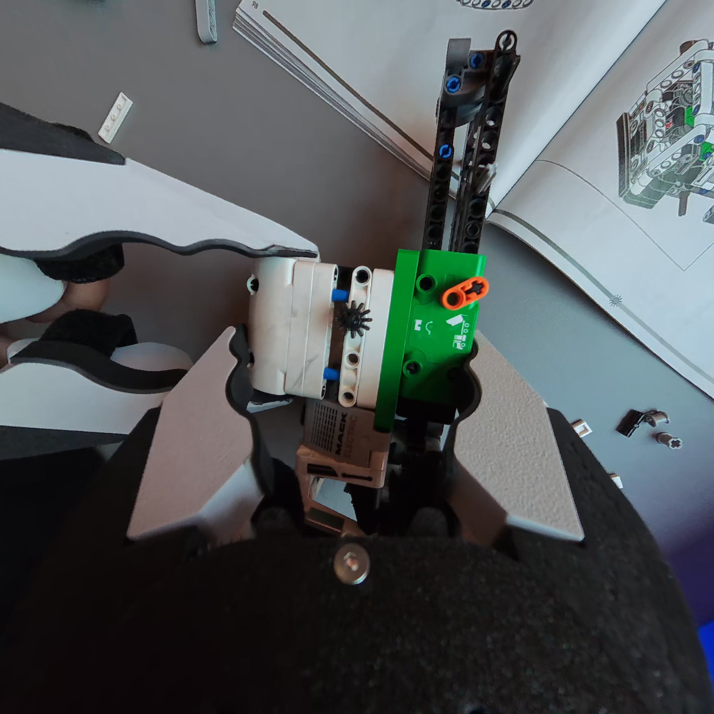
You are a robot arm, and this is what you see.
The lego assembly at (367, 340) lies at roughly 11.5 centimetres from the camera.
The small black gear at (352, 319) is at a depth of 11.1 centimetres.
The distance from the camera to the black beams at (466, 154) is 12.6 centimetres.
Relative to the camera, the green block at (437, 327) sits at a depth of 11.2 centimetres.
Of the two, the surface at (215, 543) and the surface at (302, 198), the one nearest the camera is the surface at (215, 543).
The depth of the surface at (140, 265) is 21.6 centimetres.
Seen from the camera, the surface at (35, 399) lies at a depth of 9.6 centimetres.
